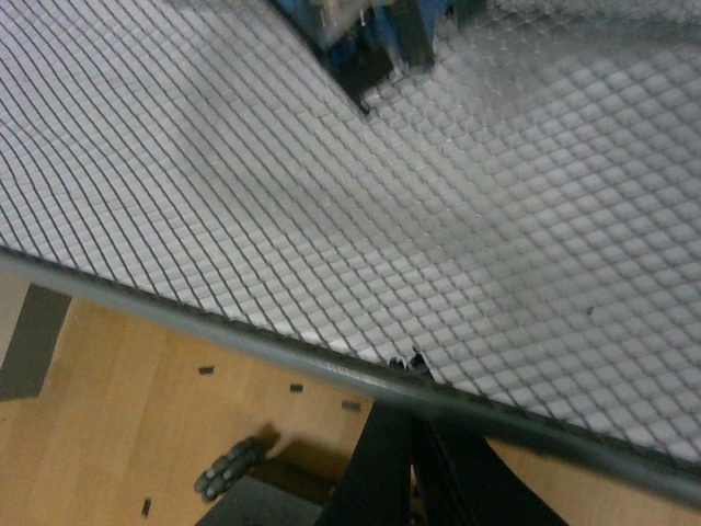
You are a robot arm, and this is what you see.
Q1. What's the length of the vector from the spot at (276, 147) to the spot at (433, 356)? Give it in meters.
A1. Just about 0.069 m.

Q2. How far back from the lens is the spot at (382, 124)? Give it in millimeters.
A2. Somewhere near 112 mm.

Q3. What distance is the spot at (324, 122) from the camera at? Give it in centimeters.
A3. Its depth is about 11.5 cm.

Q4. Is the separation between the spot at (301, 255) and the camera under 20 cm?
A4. Yes

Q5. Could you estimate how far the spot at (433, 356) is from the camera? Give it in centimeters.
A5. It's about 8.3 cm away.

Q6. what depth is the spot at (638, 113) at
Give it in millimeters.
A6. Roughly 102 mm from the viewpoint.

